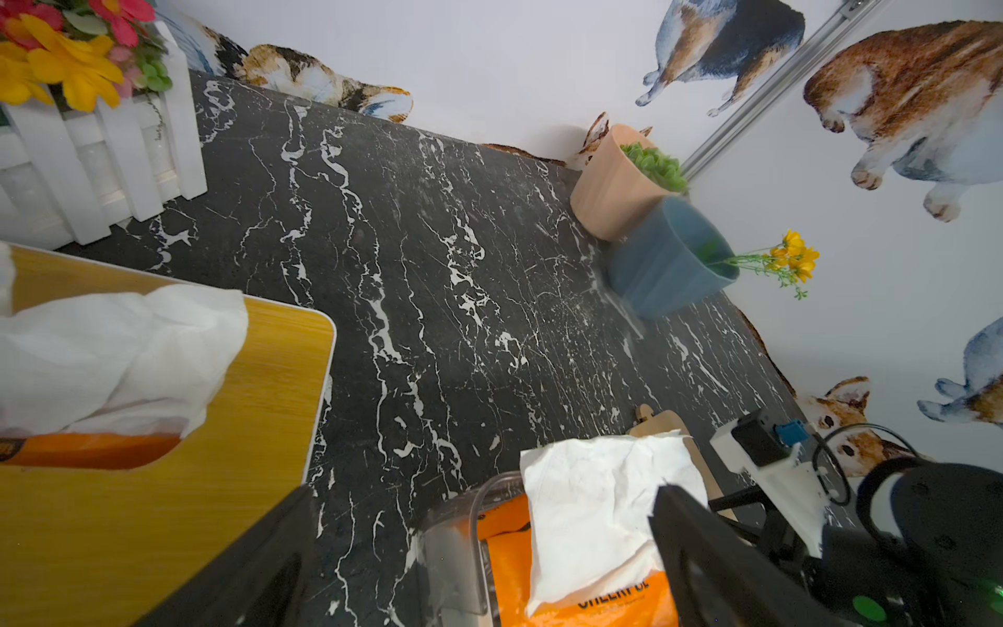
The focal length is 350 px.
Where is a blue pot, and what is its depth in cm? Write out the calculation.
Position in the image: (663, 270)
Opposite edges: (631, 306), (713, 225)
Size in the image = √((713 − 631)² + (306 − 225)²) = 115 px
Actual size ≈ 15.9 cm
Depth = focal length × actual size / size in the image = 350 × 15.9 / 115 = 48.4 cm
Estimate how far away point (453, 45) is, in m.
0.454
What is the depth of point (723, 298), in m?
0.696
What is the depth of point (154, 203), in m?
0.262
